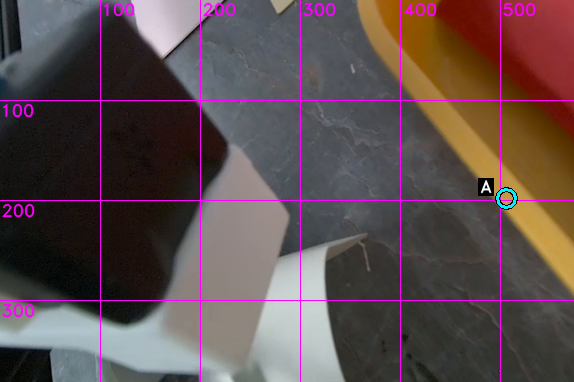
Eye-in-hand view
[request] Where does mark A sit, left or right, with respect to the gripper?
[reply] right
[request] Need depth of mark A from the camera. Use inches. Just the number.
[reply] 3.1
